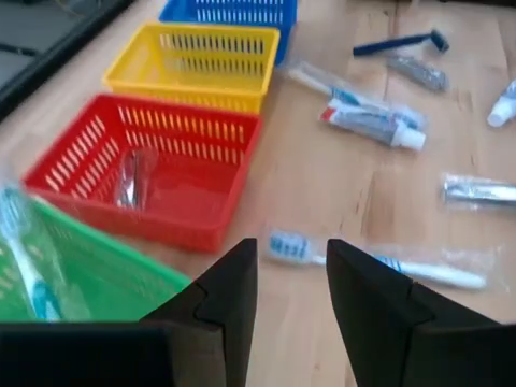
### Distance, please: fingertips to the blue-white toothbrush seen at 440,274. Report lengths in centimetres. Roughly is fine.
19 cm.

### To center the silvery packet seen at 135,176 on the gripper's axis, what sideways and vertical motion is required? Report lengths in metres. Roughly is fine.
0.12 m to the left, 0.03 m down.

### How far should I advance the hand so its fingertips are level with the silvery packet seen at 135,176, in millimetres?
197 mm.

